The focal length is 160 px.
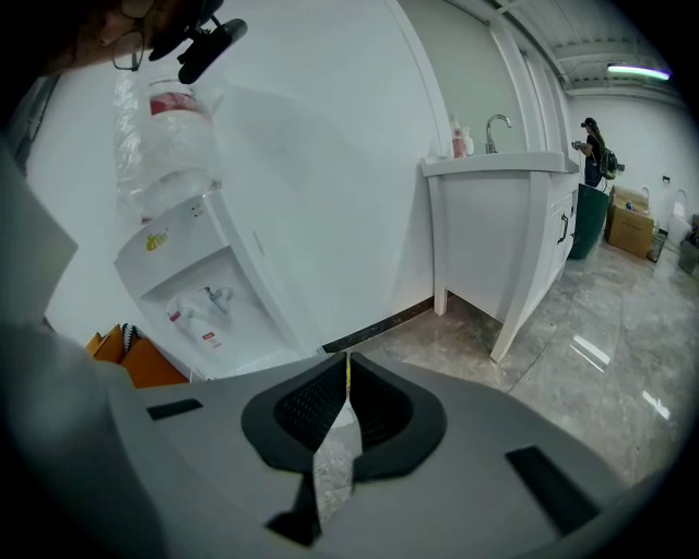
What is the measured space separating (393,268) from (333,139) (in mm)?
583

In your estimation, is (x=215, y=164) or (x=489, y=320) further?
(x=489, y=320)

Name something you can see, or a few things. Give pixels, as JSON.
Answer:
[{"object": "white sink cabinet", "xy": [513, 217]}]

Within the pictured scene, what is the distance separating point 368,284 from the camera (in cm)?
75.2

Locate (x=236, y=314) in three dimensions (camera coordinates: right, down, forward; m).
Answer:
(-0.252, 0.086, 0.314)

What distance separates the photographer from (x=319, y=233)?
1.960 ft

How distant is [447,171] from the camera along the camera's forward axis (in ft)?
1.647

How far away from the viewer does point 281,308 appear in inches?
13.04

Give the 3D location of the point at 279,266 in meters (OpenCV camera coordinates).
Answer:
(-0.277, -0.034, 0.599)

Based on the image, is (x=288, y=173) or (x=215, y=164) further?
(x=288, y=173)

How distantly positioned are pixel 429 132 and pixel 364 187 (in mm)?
417

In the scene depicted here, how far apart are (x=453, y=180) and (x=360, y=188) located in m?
0.358

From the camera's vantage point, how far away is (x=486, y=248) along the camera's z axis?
1.695ft

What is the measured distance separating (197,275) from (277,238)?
33.7 cm

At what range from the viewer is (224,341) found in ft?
1.057

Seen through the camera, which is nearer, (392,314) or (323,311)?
(323,311)

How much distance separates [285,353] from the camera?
0.387 m

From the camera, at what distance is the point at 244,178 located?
0.446 m
